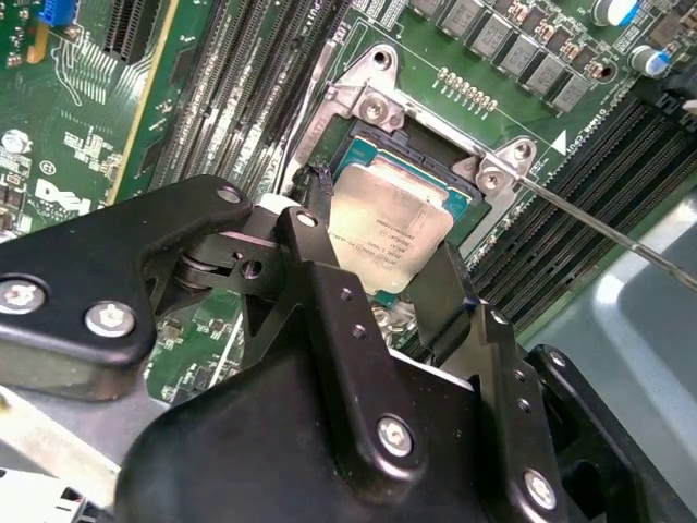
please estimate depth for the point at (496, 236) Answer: 16.3 cm
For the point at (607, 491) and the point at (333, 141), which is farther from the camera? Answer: the point at (333, 141)
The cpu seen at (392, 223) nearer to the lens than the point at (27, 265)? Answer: nope
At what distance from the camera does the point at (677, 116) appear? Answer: 12.9 cm
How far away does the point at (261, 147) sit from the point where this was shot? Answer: 14.4 cm
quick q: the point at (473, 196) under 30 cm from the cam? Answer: yep
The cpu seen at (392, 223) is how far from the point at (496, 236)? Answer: 4.2 cm
